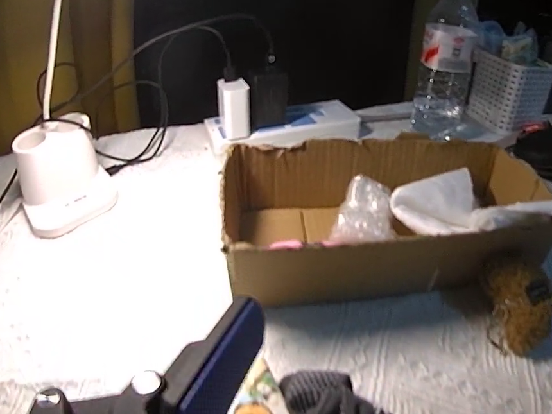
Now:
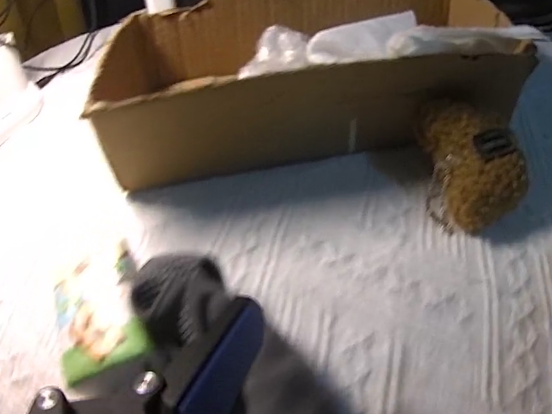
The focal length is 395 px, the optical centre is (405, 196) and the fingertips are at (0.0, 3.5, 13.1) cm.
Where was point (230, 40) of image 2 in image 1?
[318, 180]
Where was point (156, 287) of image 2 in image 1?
[312, 397]
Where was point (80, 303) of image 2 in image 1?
[239, 406]
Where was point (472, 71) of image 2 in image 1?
[526, 237]
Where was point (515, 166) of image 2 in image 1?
out of view
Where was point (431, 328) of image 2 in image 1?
out of view
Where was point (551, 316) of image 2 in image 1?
out of view
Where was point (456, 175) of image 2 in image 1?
[512, 315]
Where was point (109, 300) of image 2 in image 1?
[266, 406]
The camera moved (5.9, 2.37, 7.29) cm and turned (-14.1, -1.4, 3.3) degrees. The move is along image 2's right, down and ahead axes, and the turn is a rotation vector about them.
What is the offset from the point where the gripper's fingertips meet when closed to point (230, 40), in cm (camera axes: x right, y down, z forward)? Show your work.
In image 1: (318, 180)
Lens distortion: too large to triangulate
Depth ≈ 25.9 cm
Right of the camera ≈ -13.2 cm
Down from the camera ≈ -11.7 cm
From the fingertips = (right, down, depth) − fingertips = (-13.2, -11.7, 25.9) − (0.0, 3.5, 13.1) = (-13.2, -15.2, 12.8) cm
If I closed now, would that point be between the fingertips? no
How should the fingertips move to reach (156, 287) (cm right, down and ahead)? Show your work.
In image 1: (312, 397)
Lens distortion: too large to triangulate
Depth ≈ 12.9 cm
Right of the camera ≈ -9.8 cm
Down from the camera ≈ 3.5 cm
From the fingertips = (right, down, depth) − fingertips = (-9.8, 3.5, 12.9) − (0.0, 3.5, 13.1) = (-9.8, 0.0, -0.2) cm
If I closed now, would that point be between the fingertips? no
